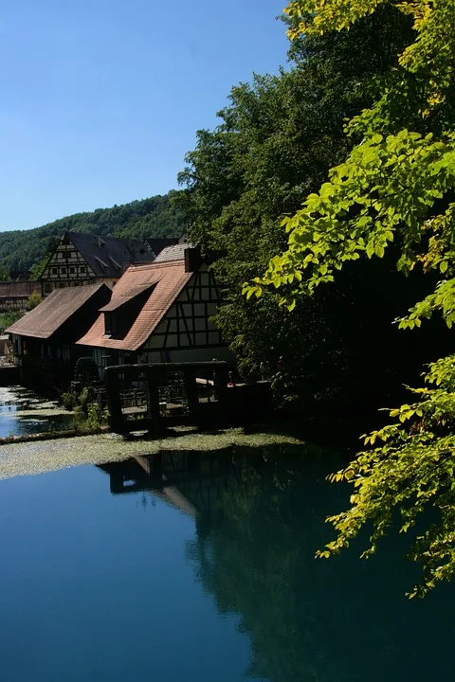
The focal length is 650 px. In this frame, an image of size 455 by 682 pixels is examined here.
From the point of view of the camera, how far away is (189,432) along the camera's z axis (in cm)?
2378

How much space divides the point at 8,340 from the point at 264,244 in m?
35.8

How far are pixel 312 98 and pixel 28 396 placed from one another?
21.9 metres

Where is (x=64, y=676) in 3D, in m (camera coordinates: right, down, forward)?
(-2.25, 4.66, 8.97)

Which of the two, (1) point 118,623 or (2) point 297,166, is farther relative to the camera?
(2) point 297,166

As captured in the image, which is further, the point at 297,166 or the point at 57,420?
the point at 57,420

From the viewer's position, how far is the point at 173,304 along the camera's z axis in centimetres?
2838

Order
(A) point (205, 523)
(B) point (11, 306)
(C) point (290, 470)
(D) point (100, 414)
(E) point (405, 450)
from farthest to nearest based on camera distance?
(B) point (11, 306) > (D) point (100, 414) > (C) point (290, 470) > (A) point (205, 523) > (E) point (405, 450)

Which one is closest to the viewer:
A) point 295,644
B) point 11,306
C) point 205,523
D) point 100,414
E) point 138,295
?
point 295,644

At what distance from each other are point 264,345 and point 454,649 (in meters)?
13.3

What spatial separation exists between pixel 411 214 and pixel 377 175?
0.35m

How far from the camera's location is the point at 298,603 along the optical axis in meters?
10.9

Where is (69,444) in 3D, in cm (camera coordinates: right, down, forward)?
(-533, 350, 2184)

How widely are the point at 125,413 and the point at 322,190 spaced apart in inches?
847

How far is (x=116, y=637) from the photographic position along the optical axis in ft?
32.6

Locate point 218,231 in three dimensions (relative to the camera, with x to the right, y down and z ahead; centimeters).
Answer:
(-36, -438, 2588)

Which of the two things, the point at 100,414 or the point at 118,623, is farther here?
the point at 100,414

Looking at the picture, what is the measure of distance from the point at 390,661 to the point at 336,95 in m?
16.5

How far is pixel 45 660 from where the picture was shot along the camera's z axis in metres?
9.37

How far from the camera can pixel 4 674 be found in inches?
355

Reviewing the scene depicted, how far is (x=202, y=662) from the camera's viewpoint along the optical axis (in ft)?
30.4

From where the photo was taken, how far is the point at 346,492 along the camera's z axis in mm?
16500

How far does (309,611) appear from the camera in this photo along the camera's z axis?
1060 centimetres
